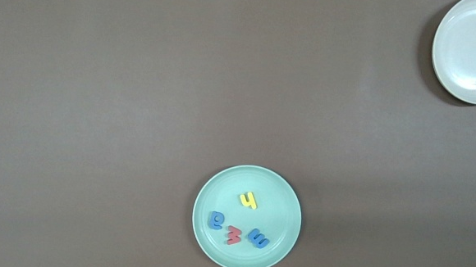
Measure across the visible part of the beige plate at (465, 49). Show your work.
Physical span ≈ 17.8 cm
Edges: (460, 0), (460, 100)
Apparent span = 100 − 0 = 100 px
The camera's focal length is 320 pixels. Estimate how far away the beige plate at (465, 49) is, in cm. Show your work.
Distance from the camera = focal length × physical span ÷ apparent span = 320 × 17.8 ÷ 100 = 57.0 cm
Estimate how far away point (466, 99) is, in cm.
58.6
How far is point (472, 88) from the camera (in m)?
0.592
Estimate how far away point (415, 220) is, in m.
0.619
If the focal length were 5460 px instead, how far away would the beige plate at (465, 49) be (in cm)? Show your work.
Distance from the camera = focal length × physical span ÷ apparent span = 5460 × 17.8 ÷ 100 = 971.9 cm
